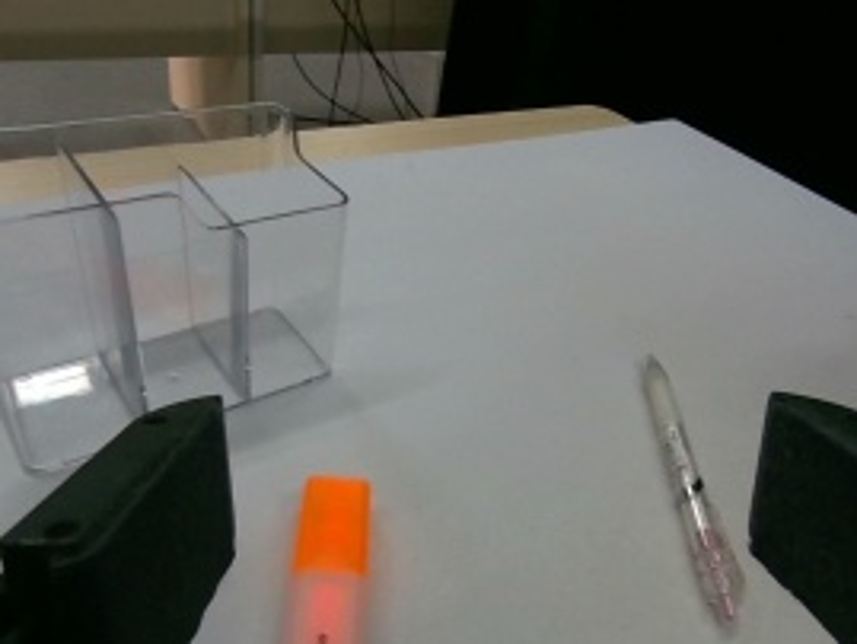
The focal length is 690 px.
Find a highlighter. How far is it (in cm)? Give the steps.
Location: (323, 623)
Endpoints: (288, 618), (364, 622)
Apparent span = sqrt((364 - 288)^2 + (622 - 618)^2) = 76 px
Real span: about 2.3 cm
Distance from the camera = focal length * real span / apparent span = 690 * 2.3 / 76 = 20.9 cm
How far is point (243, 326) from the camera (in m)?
0.265
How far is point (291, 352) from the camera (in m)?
0.291
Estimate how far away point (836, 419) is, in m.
0.083
